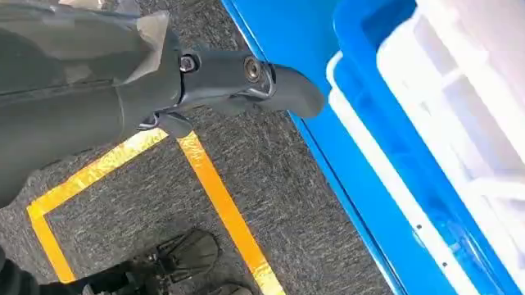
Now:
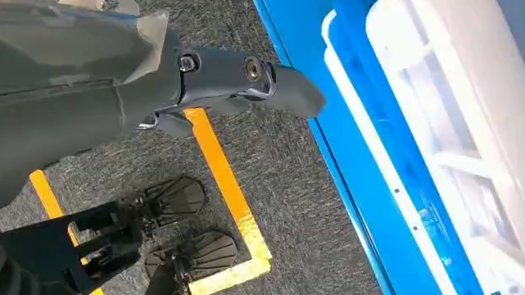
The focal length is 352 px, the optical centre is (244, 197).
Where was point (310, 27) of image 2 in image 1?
[311, 74]
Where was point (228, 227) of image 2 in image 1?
[245, 278]
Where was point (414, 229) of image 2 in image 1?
[444, 265]
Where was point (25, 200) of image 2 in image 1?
[36, 265]
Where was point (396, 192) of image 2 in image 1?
[418, 228]
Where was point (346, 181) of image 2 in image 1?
[364, 221]
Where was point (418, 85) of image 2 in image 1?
[438, 116]
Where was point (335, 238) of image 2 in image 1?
[356, 282]
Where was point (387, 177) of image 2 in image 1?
[408, 213]
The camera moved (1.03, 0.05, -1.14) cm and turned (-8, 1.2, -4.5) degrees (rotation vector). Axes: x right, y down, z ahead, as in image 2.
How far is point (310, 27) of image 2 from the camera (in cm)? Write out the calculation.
In image 1: (311, 74)
Lens distortion: small
With the camera's turn undone = (311, 74) rotated by (8, -1.2, 4.5) degrees = (319, 22)
Parallax in x = 319 − 310 = 9 px, too small to triangulate
Estimated depth ≈ 44.0 cm
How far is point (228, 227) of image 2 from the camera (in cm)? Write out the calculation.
In image 1: (245, 278)
Lens distortion: small
With the camera's turn undone = (245, 278) rotated by (8, -1.2, 4.5) degrees = (233, 227)
Parallax in x = 233 − 228 = 5 px, too small to triangulate
Estimated depth ≈ 74.4 cm
